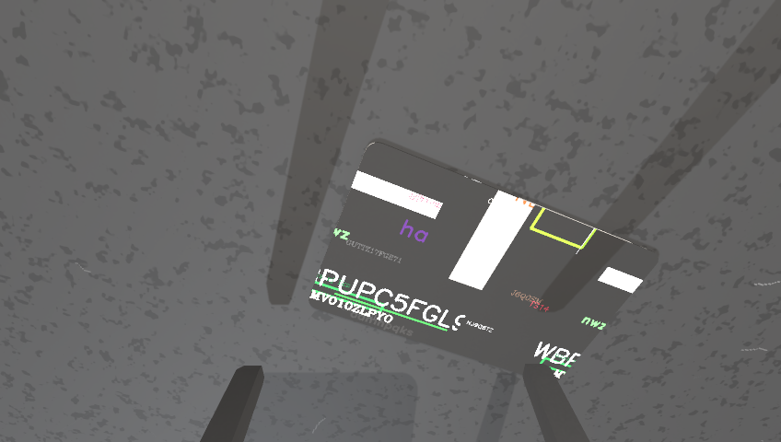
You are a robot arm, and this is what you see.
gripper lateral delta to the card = Right: 22 millimetres
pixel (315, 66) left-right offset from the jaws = Left: 18 millimetres
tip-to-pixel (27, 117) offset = Left: 87 millimetres; up: 67 millimetres; forward: 17 millimetres
